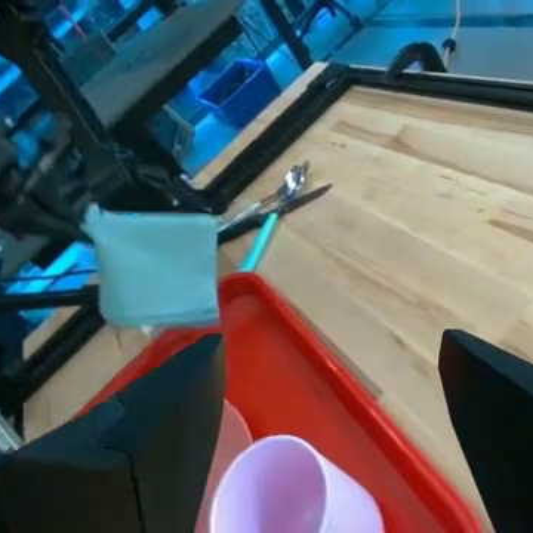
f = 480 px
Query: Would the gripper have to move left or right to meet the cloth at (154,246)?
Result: left
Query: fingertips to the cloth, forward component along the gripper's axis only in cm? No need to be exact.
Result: 38
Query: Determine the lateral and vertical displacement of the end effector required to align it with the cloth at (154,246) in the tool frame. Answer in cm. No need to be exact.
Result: left by 15; down by 10
